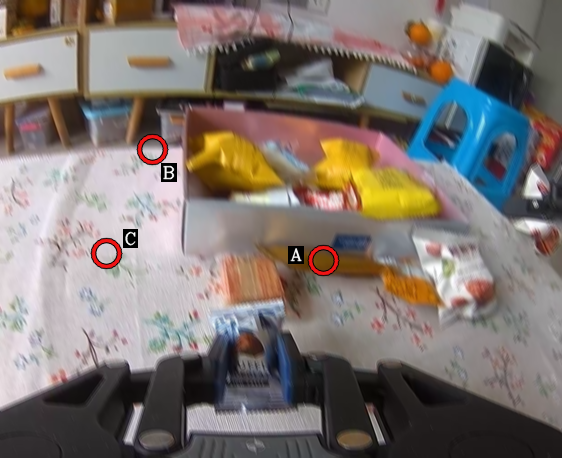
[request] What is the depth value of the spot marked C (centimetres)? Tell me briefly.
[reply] Looks like 22 cm.
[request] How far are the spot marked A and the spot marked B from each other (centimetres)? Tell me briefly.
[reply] Straight line: 24 cm.
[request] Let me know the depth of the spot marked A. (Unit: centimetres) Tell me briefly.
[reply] Maybe 22 cm.
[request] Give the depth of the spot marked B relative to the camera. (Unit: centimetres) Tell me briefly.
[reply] Depth: 35 cm.
